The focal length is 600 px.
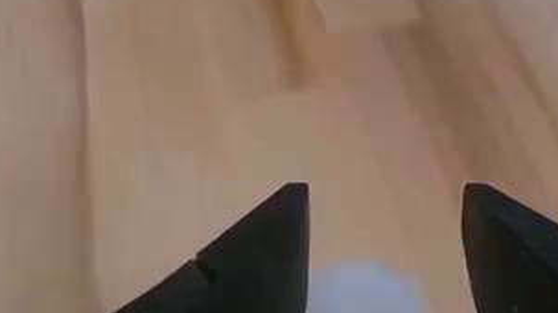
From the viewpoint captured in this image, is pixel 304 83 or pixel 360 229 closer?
pixel 360 229

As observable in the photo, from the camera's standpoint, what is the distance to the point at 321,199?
196 millimetres

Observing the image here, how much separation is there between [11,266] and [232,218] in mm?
64

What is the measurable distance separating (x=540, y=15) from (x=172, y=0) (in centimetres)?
15.6

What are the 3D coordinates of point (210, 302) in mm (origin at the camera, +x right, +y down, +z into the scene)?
(-7, 15, 66)

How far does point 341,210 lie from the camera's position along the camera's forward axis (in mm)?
194

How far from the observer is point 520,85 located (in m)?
0.224

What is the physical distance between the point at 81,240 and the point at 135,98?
0.179ft

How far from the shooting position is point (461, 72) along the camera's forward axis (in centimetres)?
22.7

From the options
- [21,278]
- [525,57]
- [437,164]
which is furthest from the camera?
[525,57]

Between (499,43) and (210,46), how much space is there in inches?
4.59

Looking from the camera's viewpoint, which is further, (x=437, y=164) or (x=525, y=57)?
(x=525, y=57)

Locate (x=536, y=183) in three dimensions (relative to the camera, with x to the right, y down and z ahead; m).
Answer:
(0.089, 0.009, 0.200)

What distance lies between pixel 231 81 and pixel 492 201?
0.143 metres

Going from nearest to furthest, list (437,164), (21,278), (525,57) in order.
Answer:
(21,278), (437,164), (525,57)

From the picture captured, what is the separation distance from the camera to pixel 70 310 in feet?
0.581

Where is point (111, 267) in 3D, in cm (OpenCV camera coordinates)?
(-4.8, 3.2, 18.4)

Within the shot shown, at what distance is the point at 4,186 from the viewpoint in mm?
198

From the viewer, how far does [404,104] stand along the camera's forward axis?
0.218m

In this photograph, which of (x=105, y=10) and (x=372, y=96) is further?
(x=105, y=10)

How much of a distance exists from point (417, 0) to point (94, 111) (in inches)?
5.39

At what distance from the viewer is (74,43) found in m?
0.231

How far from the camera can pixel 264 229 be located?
0.284 feet
